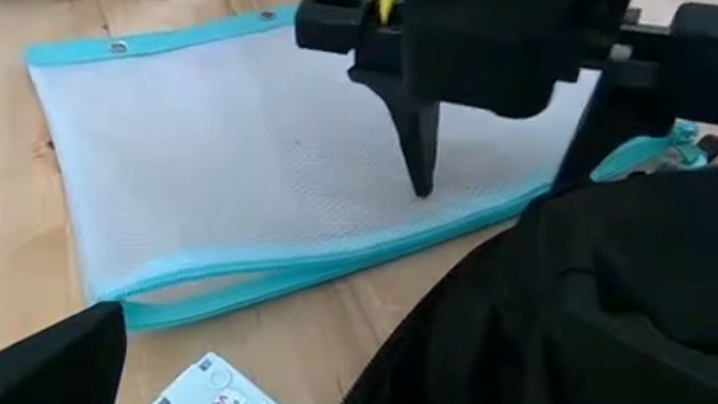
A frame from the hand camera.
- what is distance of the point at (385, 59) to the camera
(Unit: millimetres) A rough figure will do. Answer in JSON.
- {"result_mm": 253}
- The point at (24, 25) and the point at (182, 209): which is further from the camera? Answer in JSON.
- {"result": "point at (24, 25)"}
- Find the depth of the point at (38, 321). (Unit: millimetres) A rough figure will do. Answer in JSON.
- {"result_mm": 232}
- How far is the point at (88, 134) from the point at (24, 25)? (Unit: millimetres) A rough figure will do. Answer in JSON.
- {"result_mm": 151}
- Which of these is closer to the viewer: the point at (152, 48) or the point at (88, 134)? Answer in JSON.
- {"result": "point at (88, 134)"}
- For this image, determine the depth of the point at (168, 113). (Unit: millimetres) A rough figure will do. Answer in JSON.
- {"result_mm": 336}
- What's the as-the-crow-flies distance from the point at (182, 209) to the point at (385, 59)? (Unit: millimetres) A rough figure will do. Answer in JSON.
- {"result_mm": 122}
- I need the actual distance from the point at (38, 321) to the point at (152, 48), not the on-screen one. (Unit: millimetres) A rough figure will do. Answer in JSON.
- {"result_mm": 217}
